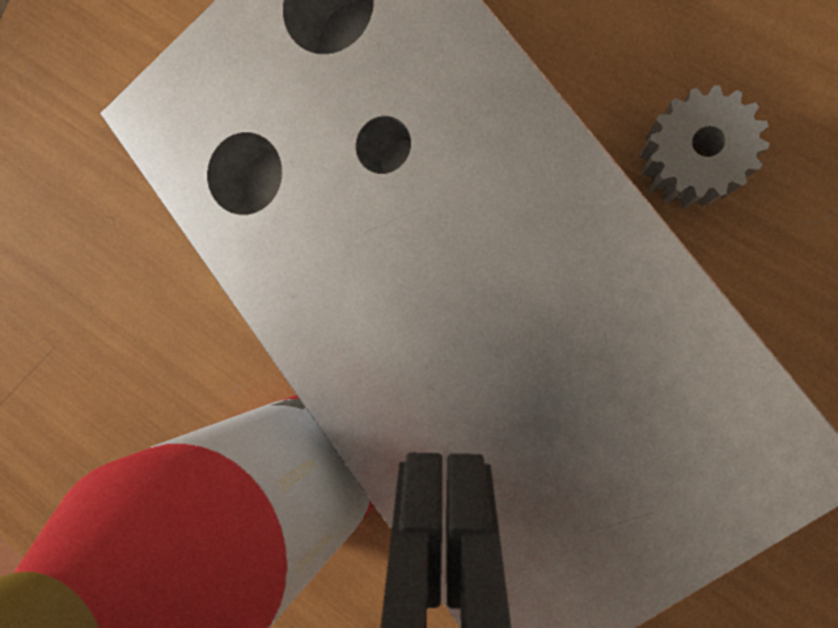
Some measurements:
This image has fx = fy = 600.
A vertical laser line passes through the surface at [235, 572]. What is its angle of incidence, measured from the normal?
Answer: Approx. 63°.
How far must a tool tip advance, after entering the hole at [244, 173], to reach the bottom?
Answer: Approx. 22 millimeters.
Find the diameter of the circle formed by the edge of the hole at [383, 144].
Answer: Approx. 17 millimeters.
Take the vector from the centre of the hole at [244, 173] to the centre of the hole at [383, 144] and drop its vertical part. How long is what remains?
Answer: Approx. 44 millimeters.
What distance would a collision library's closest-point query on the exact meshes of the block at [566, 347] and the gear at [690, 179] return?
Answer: Approx. 13 millimeters.
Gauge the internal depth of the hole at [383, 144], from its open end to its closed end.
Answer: Approx. 27 millimeters.
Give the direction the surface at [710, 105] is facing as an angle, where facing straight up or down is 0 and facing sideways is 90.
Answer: Approx. 0°.
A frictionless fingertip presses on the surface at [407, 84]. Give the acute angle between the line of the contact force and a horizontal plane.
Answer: Approx. 90°.
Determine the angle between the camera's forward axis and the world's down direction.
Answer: Approx. 13°.
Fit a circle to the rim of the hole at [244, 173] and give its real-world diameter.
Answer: Approx. 25 millimeters.
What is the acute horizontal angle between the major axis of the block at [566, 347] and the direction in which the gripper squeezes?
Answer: Approx. 52°.
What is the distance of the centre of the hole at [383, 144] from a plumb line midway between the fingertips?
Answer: Approx. 85 millimeters.
